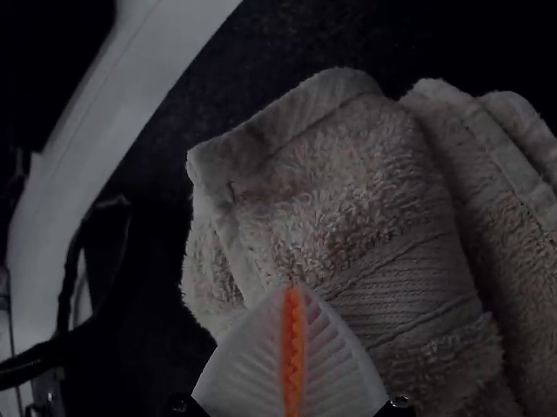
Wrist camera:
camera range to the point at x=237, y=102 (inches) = 10.9
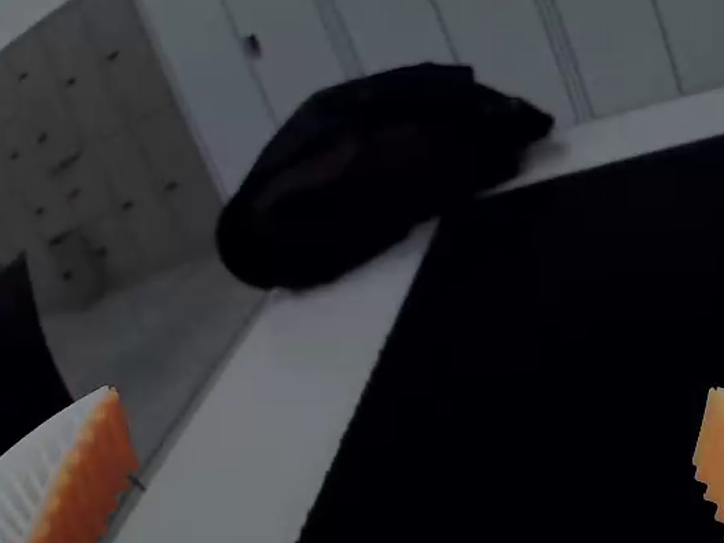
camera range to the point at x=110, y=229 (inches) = 177.4
